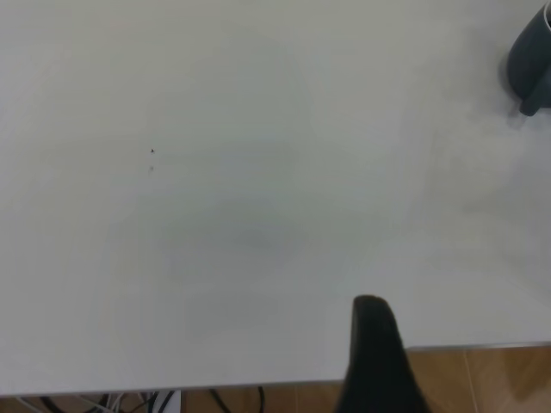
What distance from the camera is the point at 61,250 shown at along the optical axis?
0.48 meters

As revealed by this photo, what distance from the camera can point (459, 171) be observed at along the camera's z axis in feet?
1.75

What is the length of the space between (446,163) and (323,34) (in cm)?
20.1

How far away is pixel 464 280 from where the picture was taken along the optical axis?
1.609 ft

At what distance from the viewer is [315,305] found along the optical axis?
475mm

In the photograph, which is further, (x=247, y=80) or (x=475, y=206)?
(x=247, y=80)

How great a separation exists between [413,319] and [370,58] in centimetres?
29.0

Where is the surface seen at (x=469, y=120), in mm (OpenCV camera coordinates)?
(198, -97, 558)

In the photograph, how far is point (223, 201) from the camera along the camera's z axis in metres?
0.51

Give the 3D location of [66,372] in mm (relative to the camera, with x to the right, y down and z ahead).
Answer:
(-179, 134, 445)

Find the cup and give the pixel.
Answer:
[530,59]

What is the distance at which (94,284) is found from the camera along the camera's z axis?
18.69 inches

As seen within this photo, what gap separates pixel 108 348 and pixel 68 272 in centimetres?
8.1

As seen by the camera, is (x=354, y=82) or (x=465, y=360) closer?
(x=354, y=82)

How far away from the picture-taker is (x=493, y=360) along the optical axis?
1376 mm

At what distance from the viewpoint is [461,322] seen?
0.47m

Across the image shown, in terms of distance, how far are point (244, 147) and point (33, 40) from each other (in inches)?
10.38
